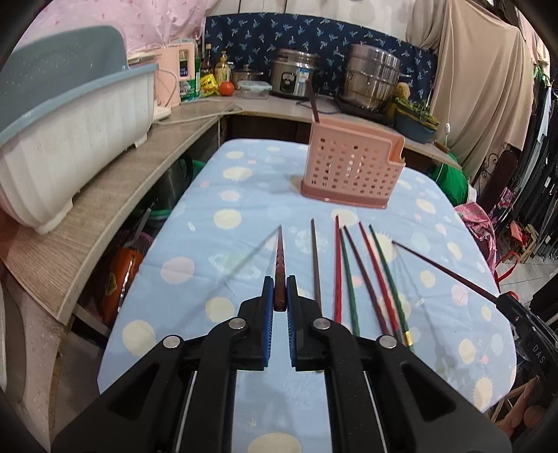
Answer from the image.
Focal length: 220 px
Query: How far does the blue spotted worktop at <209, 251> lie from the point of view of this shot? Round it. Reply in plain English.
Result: Depth: 29 cm.
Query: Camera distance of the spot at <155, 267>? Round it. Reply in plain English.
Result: 26 cm or so.
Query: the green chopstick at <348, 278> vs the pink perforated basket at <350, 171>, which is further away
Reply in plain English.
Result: I think the pink perforated basket.
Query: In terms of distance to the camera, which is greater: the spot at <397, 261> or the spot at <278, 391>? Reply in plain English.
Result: The spot at <397, 261> is deeper.
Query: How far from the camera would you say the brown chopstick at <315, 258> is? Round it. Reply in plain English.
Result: Close to 30 cm.
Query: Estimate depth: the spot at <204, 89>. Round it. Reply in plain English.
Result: About 83 cm.
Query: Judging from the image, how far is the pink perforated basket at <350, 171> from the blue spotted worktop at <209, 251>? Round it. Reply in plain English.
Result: About 27 cm, straight-line.
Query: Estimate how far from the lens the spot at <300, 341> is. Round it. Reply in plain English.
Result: Maybe 7 cm.
